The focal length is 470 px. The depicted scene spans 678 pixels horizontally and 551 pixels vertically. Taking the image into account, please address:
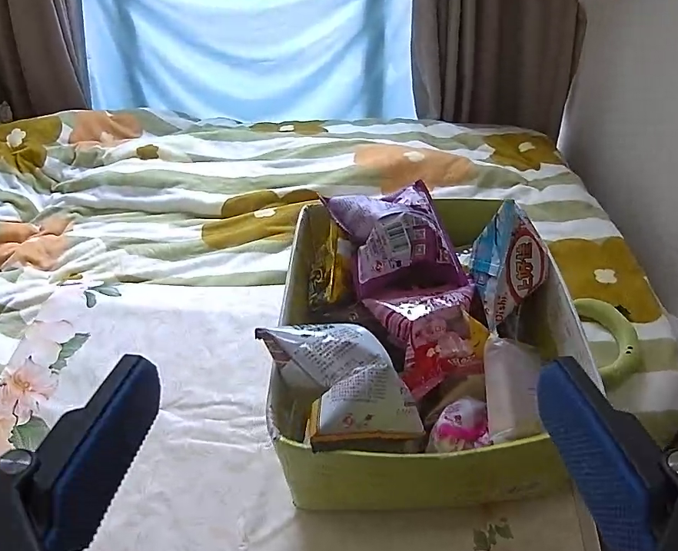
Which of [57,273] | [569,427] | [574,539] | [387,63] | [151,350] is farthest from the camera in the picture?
[387,63]

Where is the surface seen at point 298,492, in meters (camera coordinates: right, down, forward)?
(-0.035, 0.187, 0.374)

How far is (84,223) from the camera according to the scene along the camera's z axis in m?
1.11

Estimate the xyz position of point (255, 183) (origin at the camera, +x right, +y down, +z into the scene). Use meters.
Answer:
(-0.214, -0.234, 1.179)

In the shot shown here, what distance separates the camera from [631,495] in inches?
2.86

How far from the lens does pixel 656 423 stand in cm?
65.9

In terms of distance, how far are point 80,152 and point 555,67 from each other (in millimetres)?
1609

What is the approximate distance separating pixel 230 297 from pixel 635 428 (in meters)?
0.59

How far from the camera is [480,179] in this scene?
1.18 m

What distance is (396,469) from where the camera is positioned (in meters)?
0.32

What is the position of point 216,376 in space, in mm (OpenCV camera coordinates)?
(-143, 120, 534)

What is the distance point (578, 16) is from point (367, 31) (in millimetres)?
771

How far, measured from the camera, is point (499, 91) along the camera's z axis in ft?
5.02

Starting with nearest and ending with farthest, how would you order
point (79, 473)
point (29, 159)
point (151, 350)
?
point (79, 473) → point (151, 350) → point (29, 159)

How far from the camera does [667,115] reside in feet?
2.99

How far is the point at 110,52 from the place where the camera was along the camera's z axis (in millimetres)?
1559

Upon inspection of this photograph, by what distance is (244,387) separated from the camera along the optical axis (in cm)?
52.0

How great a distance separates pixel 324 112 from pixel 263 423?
1.49 metres

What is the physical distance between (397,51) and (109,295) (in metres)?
1.41

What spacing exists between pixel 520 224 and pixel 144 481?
1.510 feet

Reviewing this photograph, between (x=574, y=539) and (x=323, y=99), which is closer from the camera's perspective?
(x=574, y=539)

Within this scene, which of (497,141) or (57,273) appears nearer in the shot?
(57,273)

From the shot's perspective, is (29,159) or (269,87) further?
(269,87)
